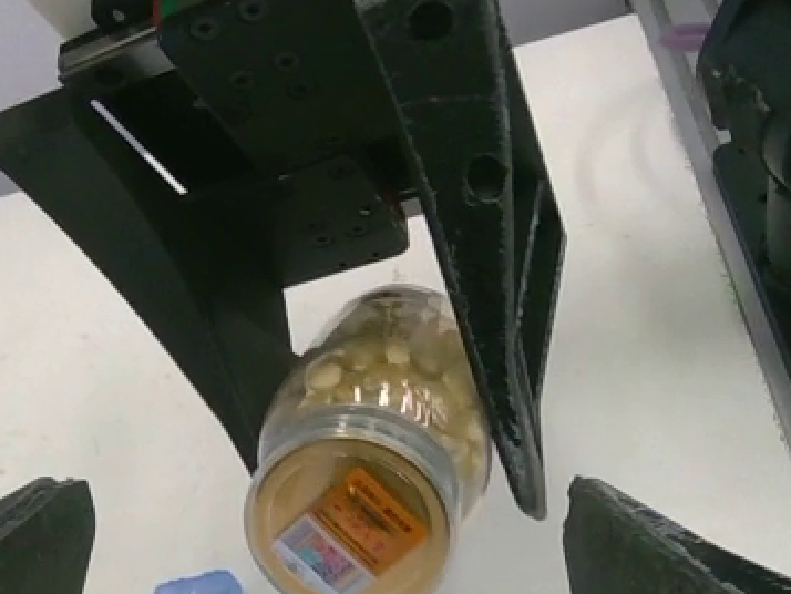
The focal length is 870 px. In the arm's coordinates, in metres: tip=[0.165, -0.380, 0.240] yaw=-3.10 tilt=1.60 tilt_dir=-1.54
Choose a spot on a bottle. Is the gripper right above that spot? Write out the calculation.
Bottle: pixel (373, 453)
Spot straight below the gripper: (343, 533)
Error right in the picture ~ 0.009 m
Error up in the picture ~ 0.009 m
Picture right, in the arm's axes = (cos(yaw), sin(yaw)) = (cos(-3.10), sin(-3.10)) = (-0.999, -0.042)
Picture up, in the arm's axes = (-sin(yaw), cos(yaw)) = (0.042, -0.999)
Move = error right * picture right + error up * picture up = 0.009 * (-0.999, -0.042) + 0.009 * (0.042, -0.999) = (-0.009, -0.009) m
New position = tip + move = (0.165, -0.380) + (-0.009, -0.009) = (0.156, -0.389) m
Length of the move = sqrt((-0.009)**2 + (-0.009)**2) = 0.013 m
Lined up (within 0.02 m)? 0.013 < 0.02, so yes
